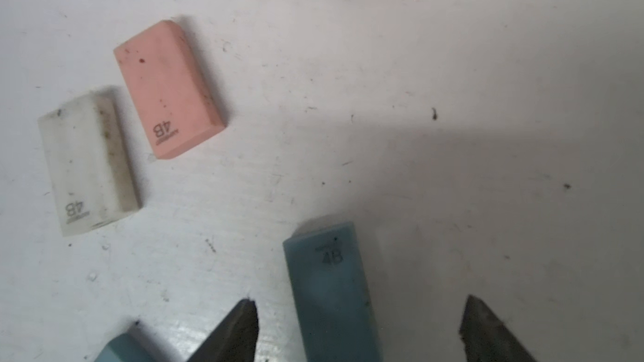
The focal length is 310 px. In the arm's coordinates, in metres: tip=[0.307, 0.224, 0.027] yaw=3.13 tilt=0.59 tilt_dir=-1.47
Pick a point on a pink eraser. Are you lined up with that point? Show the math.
Pink eraser: pixel (181, 119)
Where the gripper would land: (362, 302)
Offset right in the image ≈ -0.067 m
Offset up in the image ≈ 0.058 m
Image right, in the arm's axes = (cos(yaw), sin(yaw)) = (cos(3.13), sin(3.13)) = (-1.000, 0.012)
Image up, in the arm's axes = (-sin(yaw), cos(yaw)) = (-0.012, -1.000)
Move = offset right × image right + offset up × image up = -0.067 × (-1.000, 0.012) + 0.058 × (-0.012, -1.000) = (0.066, -0.059) m
Goal = tip + move = (0.307, 0.224) + (0.066, -0.059) = (0.373, 0.165) m
Distance to move = √(0.066² + (-0.059)²) = 0.089 m
Lined up (within 0.02 m)? 0.089 ≥ 0.02, so no
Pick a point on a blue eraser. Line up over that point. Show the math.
Blue eraser: pixel (330, 287)
Where the gripper would land: (362, 302)
Offset right in the image ≈ -0.011 m
Offset up in the image ≈ 0.005 m
Image right, in the arm's axes = (cos(yaw), sin(yaw)) = (cos(3.13), sin(3.13)) = (-1.000, 0.012)
Image up, in the arm's axes = (-sin(yaw), cos(yaw)) = (-0.012, -1.000)
Move = offset right × image right + offset up × image up = -0.011 × (-1.000, 0.012) + 0.005 × (-0.012, -1.000) = (0.011, -0.005) m
Goal = tip + move = (0.307, 0.224) + (0.011, -0.005) = (0.318, 0.219) m
Distance to move = √(0.011² + (-0.005)²) = 0.012 m
Lined up to begin with (within 0.02 m)? 0.012 < 0.02, so yes
